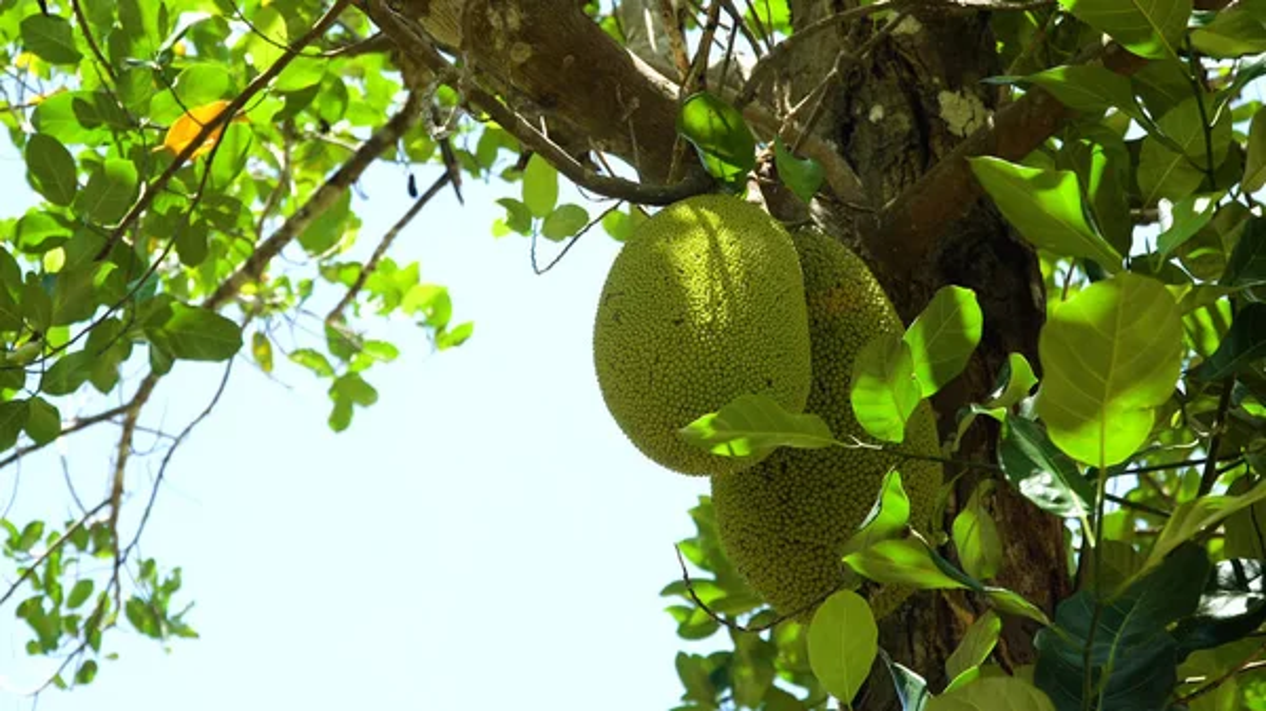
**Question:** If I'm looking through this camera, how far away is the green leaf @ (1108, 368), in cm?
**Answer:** I'd say 163.7 centimetres.

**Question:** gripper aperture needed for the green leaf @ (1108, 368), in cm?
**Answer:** Maybe 10.0 centimetres.

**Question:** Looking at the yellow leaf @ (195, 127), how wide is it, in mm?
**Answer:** 54 millimetres, roughly.

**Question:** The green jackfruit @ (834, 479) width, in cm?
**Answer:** My estimate is 22.1 centimetres.

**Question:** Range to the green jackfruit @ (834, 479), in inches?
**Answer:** The green jackfruit @ (834, 479) sits about 86.2 inches away.

